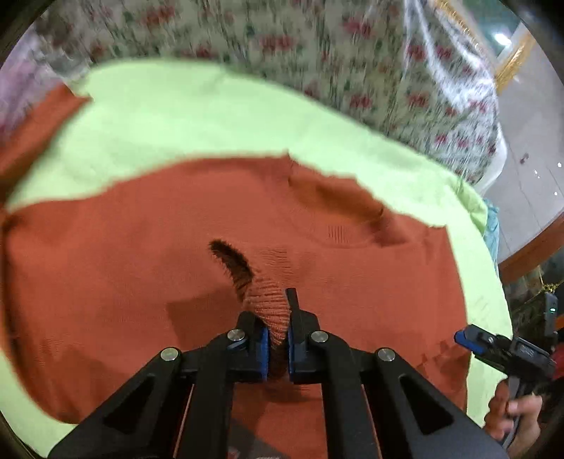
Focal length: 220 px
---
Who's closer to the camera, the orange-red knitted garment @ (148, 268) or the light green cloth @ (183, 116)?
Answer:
The orange-red knitted garment
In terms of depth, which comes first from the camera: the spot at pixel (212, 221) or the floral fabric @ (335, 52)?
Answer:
The spot at pixel (212, 221)
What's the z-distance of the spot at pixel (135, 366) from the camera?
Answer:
10.1 cm
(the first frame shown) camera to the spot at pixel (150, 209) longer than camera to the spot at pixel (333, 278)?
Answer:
Nope
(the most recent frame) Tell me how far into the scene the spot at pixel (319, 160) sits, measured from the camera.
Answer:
26.7 cm
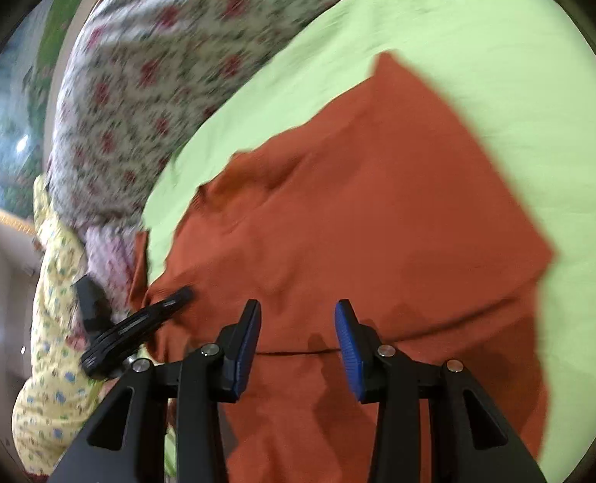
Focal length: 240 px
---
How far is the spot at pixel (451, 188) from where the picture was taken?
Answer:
12.3 cm
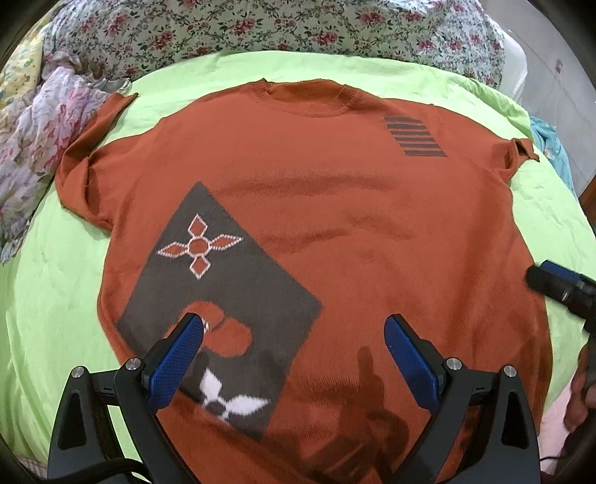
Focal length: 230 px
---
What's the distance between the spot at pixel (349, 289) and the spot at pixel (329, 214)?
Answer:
6.6 cm
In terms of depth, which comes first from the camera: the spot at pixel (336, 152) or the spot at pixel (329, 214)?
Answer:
The spot at pixel (329, 214)
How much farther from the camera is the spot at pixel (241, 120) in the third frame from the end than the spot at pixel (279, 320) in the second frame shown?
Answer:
5.0 cm
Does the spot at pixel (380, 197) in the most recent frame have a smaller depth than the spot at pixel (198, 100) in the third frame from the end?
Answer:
Yep
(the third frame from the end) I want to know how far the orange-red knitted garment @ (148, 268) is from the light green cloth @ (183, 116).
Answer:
19.2 cm
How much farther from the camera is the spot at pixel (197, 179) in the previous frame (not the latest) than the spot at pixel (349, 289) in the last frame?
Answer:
20.0 cm
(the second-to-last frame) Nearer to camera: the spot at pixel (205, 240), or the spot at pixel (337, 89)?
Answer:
The spot at pixel (337, 89)
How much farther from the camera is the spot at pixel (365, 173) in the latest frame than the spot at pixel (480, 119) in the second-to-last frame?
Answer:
10.1 cm
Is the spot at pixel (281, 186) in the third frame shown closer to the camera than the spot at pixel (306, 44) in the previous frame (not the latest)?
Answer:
Yep
